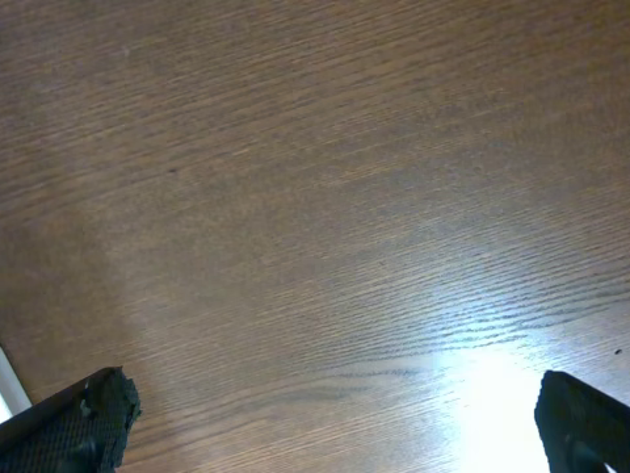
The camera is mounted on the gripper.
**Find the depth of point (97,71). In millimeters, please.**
233 millimeters

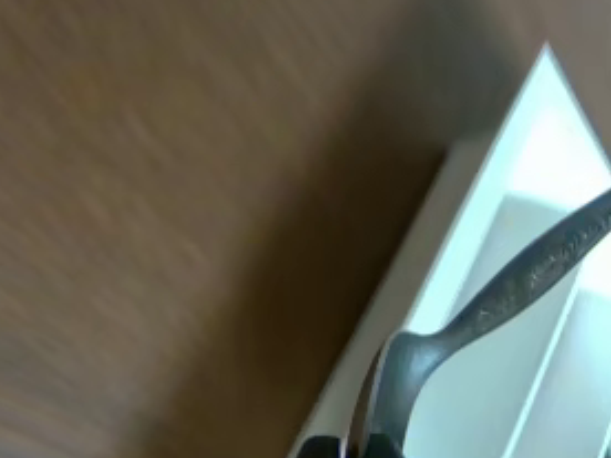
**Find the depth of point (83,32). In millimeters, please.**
214 millimeters

